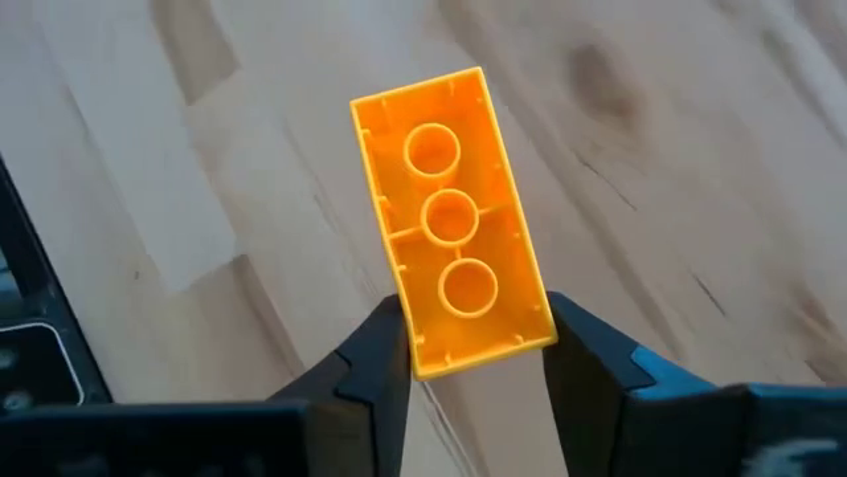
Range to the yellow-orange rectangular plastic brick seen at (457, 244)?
9.0cm
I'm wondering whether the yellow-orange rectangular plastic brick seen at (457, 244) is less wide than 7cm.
yes
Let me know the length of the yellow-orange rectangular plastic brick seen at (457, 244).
6.0cm
